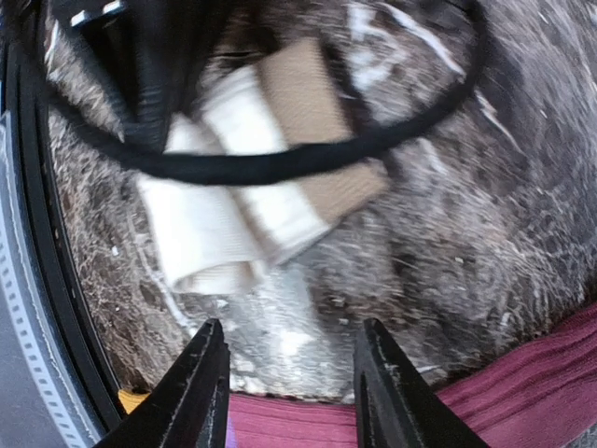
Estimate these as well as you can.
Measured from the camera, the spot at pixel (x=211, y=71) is 13.8 centimetres away.
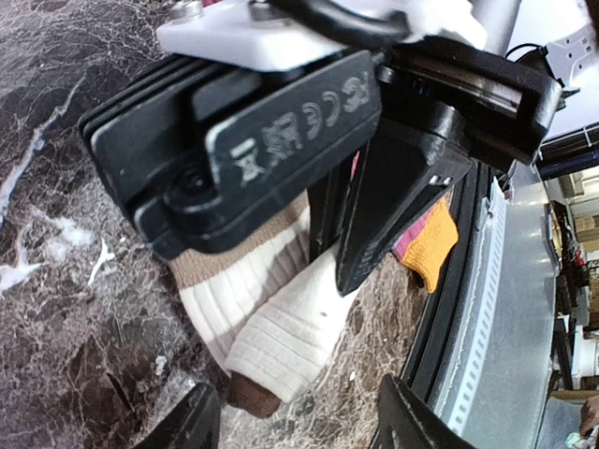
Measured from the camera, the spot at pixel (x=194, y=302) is 11.8 centimetres away.
